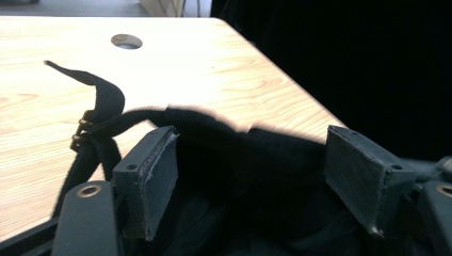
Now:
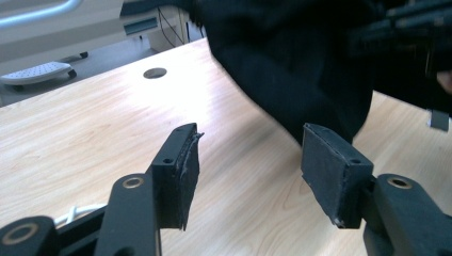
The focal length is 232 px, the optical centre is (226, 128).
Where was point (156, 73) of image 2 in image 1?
[130, 40]
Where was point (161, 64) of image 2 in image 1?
[139, 32]
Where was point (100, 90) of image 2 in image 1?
[44, 39]
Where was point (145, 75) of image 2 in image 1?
[114, 39]
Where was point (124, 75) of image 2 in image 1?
[85, 29]
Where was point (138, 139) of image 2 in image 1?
[71, 130]
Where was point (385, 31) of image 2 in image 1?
out of view
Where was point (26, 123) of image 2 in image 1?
out of view
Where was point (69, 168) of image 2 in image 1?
out of view
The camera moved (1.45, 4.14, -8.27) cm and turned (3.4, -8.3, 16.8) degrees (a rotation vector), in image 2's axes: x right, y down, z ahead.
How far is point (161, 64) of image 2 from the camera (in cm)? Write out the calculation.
Match in image 1: (139, 32)
Lens distortion: small
With the camera's turn undone = (139, 32) rotated by (-3.4, 8.3, -16.8) degrees = (156, 74)
Parallax in y = 74 - 64 = 10 px
Pixels from centre = 74 - 128 = -54 px
Depth = (focal length * move down - pixels from centre * move ahead) / parallax = (232 * 4.14 - (-54) * (-8.27)) / 10 = (960.48 - 446.58) / 10 = 513.9 / 10 = 51.4 cm
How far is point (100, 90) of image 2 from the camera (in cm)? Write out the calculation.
Match in image 1: (44, 39)
Lens distortion: small
With the camera's turn undone = (44, 39) rotated by (-3.4, 8.3, -16.8) degrees = (81, 107)
Parallax in x = 81 - 100 = -19 px
Pixels from centre = 81 - 226 = -145 px
Depth = (focal length * move right - pixels from centre * move ahead) / parallax = (232 * 1.45 - (-145) * (-8.27)) / (-19) = (336.4 - 1199.15) / (-19) = -862.75 / (-19) = 45.4 cm
